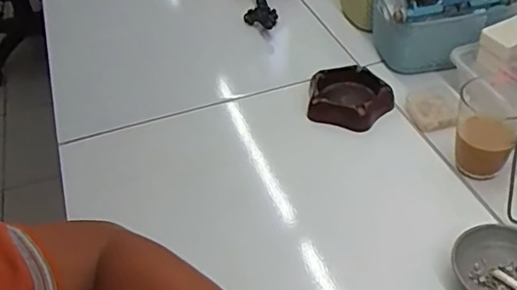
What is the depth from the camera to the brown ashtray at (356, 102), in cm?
67.0
